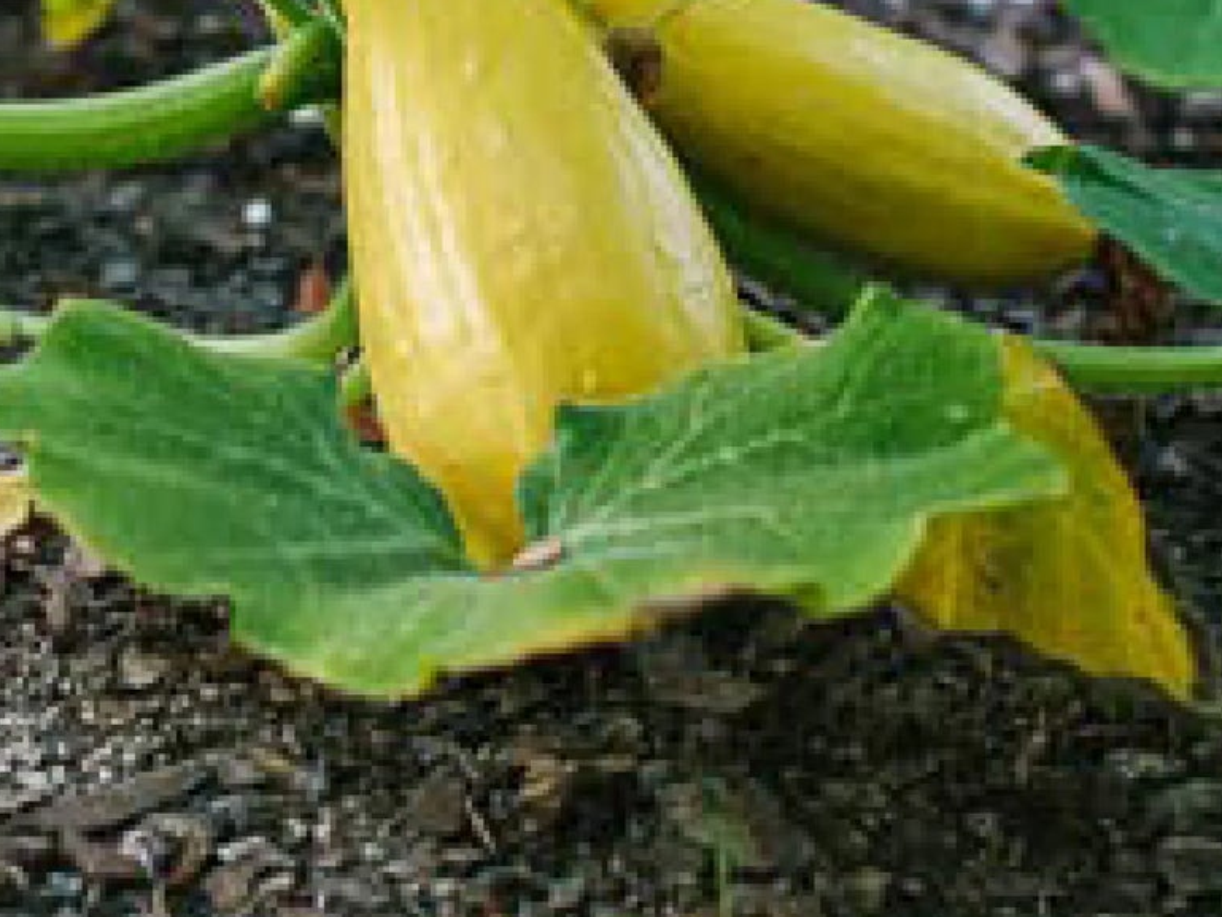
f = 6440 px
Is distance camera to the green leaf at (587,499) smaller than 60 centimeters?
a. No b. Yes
a. No

